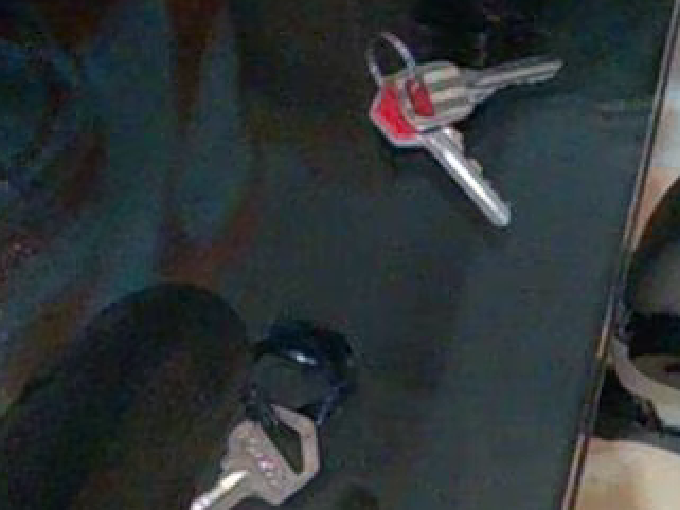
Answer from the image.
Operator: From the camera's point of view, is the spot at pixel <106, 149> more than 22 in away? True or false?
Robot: false
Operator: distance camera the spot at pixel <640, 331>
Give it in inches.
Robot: I'd say 18.3 in.
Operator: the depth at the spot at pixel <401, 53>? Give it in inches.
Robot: Roughly 9.7 in.
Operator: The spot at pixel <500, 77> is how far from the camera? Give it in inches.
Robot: 9.3 in.
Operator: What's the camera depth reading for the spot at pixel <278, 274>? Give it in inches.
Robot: Roughly 9.2 in from the viewpoint.
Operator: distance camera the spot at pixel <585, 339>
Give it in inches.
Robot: Roughly 8.7 in.
